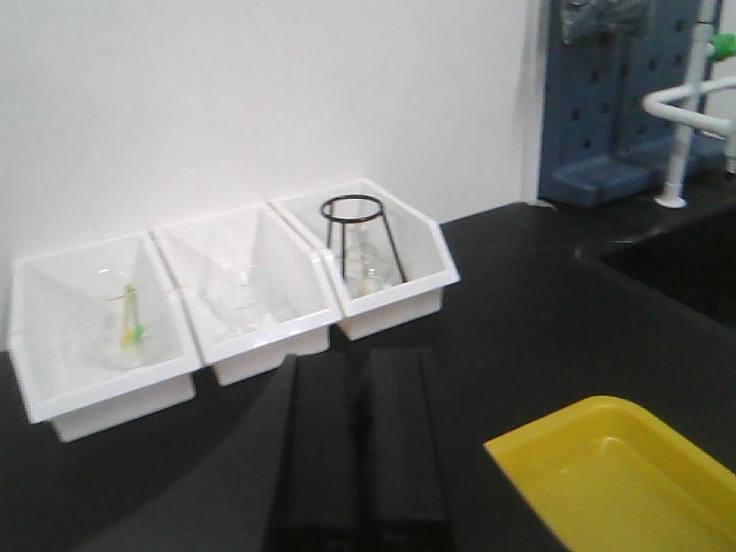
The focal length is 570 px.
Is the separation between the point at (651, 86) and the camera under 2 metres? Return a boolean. true
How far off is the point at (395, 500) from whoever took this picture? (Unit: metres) The depth is 0.076 metres.
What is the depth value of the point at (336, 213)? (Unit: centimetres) I'd estimate 74.8 centimetres.
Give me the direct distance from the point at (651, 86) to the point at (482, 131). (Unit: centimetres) approx 35.4 centimetres
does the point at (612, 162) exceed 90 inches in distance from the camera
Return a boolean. false
